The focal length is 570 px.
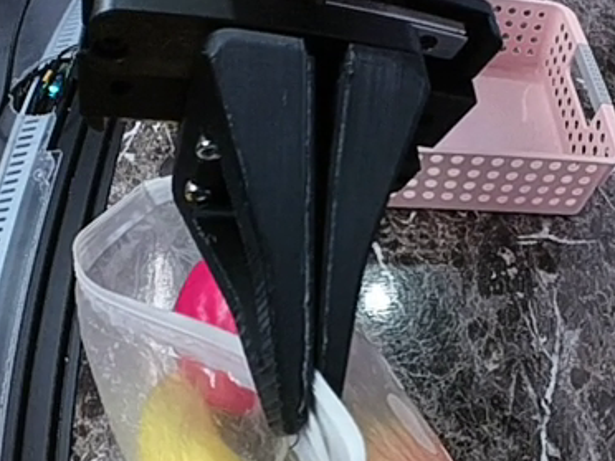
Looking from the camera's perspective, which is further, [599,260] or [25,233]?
[25,233]

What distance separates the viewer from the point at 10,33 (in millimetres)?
629

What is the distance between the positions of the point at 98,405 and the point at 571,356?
1.137 feet

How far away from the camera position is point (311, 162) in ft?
0.36

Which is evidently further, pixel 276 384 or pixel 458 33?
pixel 458 33

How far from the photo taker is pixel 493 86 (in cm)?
52.7

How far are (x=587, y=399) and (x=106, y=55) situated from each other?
37.9 cm

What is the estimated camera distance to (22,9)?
0.66m

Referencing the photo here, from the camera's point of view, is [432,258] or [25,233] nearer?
[432,258]

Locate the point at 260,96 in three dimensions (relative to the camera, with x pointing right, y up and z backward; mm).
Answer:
(-9, 25, -104)

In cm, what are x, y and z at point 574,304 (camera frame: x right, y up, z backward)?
(20.5, -5.5, -39.9)

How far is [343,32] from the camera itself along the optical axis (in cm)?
11.2

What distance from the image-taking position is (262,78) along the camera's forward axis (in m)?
0.10

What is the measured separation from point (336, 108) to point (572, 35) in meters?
0.45

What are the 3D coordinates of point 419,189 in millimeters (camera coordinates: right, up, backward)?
(84, 32, -425)

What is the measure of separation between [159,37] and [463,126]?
42.9 centimetres

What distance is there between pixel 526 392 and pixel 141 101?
334 mm

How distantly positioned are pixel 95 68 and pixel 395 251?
341 mm

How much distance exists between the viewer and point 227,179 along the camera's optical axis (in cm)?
11.0

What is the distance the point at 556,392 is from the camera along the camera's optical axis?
363 mm

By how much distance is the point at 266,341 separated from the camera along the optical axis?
0.11 m

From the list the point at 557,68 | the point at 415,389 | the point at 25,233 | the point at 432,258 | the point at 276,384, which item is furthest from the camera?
the point at 557,68

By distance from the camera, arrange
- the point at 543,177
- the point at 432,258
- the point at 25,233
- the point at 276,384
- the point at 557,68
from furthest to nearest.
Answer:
the point at 557,68, the point at 25,233, the point at 432,258, the point at 543,177, the point at 276,384
